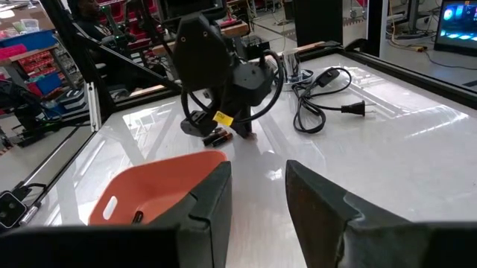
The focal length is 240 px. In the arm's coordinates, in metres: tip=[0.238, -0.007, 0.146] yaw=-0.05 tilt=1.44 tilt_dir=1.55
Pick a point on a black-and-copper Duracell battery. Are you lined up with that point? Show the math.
Black-and-copper Duracell battery: at (222, 140)
Where the gripper would land if lowered straight down: below the picture
Error right in the picture ≈ -0.070 m
Error up in the picture ≈ 0.290 m
Picture right, in the arm's axes = (cos(yaw), sin(yaw)) = (cos(-0.05), sin(-0.05)) = (0.999, -0.050)
Picture up, in the arm's axes = (-sin(yaw), cos(yaw)) = (0.050, 0.999)
Move = error right × picture right + error up × picture up = -0.070 × (0.999, -0.050) + 0.290 × (0.050, 0.999) = (-0.055, 0.293) m
Goal = tip + move = (0.238, -0.007) + (-0.055, 0.293) = (0.183, 0.286) m
Distance to move = √((-0.055)² + 0.293²) = 0.298 m
Lined up (within 0.02 m)? 0.298 ≥ 0.02, so no
